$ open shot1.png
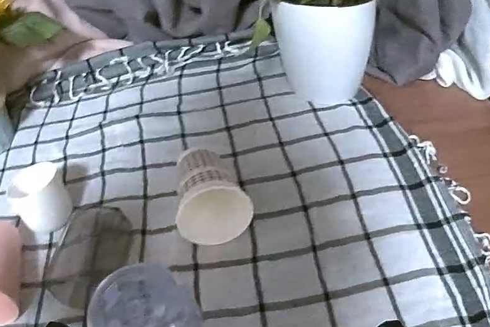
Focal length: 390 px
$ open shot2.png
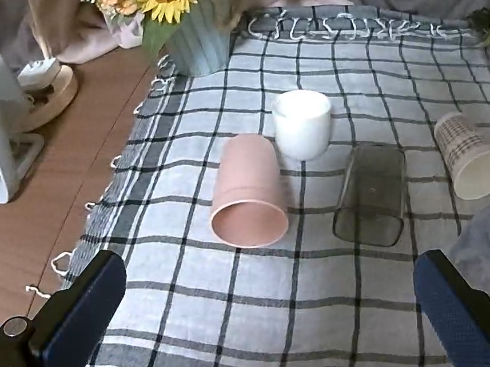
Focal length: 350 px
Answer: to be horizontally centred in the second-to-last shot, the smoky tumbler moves right.
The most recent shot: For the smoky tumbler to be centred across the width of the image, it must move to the left.
